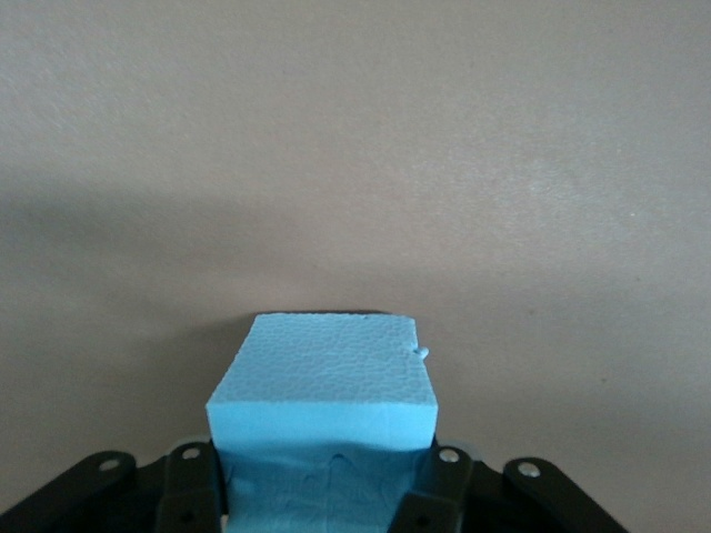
What depth would a depth sensor at the camera report for the spot at pixel (231, 203)?
=> About 6.1 inches
does the camera sit more than 12 inches from the spot at pixel (219, 154)
=> No
Are the camera and the spot at pixel (111, 180) separated by more than 13 inches?
=> No
Estimate the real-world distance between the spot at pixel (111, 180) and the spot at pixel (82, 39).
=> About 1.8 inches
Relative to the camera, is the spot at pixel (432, 453) nearer than the spot at pixel (610, 98)?
=> Yes
what depth is the spot at pixel (82, 39) at
=> About 5.6 inches
